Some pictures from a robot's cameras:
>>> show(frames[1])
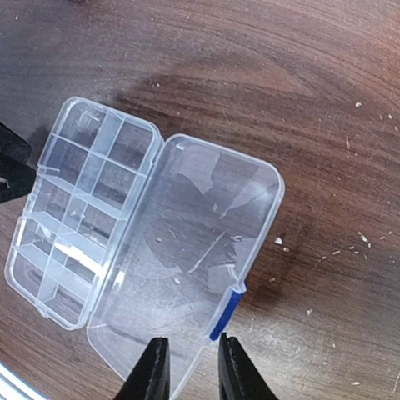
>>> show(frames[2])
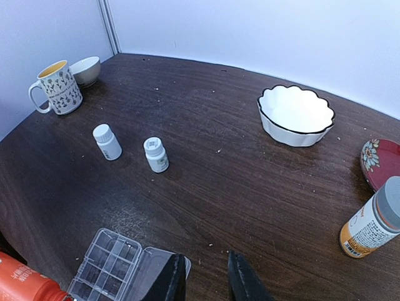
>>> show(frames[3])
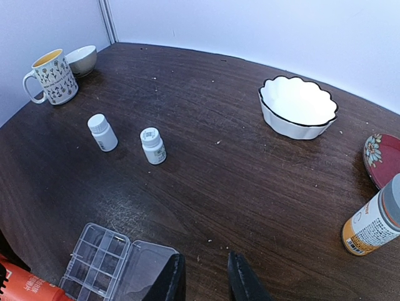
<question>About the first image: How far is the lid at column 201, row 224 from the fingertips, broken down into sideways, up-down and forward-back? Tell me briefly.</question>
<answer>I'd say 5 millimeters right, 15 millimeters up and 68 millimeters forward.</answer>
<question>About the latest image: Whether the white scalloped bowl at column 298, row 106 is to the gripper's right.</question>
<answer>yep</answer>
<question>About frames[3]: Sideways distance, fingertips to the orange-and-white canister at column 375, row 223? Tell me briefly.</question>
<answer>Estimate: 166 millimeters right.</answer>
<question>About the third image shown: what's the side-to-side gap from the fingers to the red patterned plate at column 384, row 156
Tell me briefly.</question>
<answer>313 millimeters right or so.</answer>
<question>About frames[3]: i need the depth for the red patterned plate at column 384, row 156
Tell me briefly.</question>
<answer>That's 274 millimeters.</answer>
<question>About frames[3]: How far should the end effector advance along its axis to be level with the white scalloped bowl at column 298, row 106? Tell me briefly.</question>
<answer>Roughly 298 millimeters.</answer>
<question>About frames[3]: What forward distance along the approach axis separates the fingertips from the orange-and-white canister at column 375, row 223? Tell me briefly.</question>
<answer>47 millimeters forward.</answer>
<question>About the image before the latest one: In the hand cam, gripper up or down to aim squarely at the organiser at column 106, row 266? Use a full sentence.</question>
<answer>Go down to aim at the organiser at column 106, row 266.</answer>
